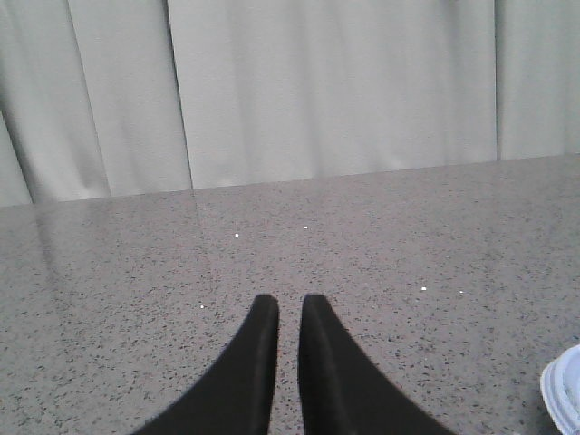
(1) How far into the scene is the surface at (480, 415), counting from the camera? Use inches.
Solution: The depth is 9 inches.
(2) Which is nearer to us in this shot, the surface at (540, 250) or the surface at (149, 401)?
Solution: Should be the surface at (149, 401).
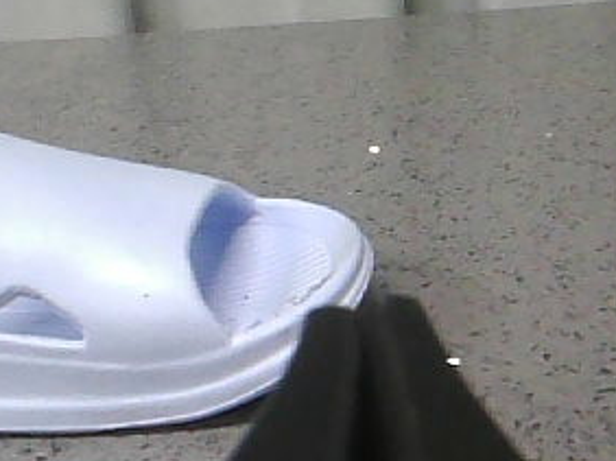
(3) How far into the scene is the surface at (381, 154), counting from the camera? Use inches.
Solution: The depth is 17 inches.
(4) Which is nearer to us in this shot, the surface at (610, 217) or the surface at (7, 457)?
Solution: Should be the surface at (7, 457).
